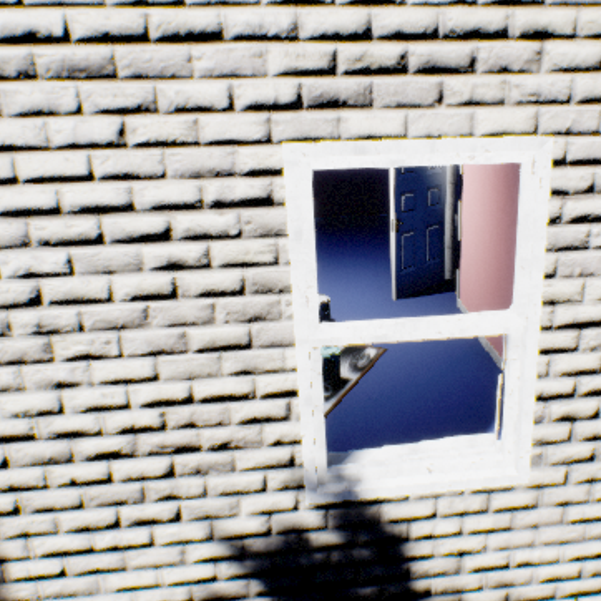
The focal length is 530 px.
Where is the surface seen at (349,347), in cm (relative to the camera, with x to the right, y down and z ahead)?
(59, 51, 608)

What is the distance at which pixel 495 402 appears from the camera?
4.80 m

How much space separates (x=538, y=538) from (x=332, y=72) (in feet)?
7.78

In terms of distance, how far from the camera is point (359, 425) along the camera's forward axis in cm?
469

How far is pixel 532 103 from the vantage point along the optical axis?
6.07 feet

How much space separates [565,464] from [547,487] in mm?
146

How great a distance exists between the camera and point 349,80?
6.08 feet

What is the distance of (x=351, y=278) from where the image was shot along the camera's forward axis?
8.35 m

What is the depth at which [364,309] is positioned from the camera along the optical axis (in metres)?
7.11

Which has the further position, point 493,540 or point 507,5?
point 493,540

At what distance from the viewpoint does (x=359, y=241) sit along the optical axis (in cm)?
1039

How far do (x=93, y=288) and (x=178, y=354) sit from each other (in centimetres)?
41

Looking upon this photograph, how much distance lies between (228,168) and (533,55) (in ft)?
3.97

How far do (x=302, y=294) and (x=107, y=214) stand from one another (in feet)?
2.57

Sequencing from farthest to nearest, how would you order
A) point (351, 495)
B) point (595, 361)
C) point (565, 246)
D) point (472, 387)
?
1. point (472, 387)
2. point (351, 495)
3. point (595, 361)
4. point (565, 246)

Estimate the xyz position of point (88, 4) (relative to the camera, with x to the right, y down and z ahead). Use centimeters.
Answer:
(-69, -100, 181)

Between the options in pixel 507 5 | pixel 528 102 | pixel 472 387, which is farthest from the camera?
pixel 472 387

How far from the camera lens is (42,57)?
1.88 m

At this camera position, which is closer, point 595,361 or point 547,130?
point 547,130

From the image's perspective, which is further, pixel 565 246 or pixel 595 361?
pixel 595 361

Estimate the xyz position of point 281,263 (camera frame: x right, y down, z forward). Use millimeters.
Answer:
(-61, -156, 2113)

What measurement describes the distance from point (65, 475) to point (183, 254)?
1.11 m

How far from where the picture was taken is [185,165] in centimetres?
199
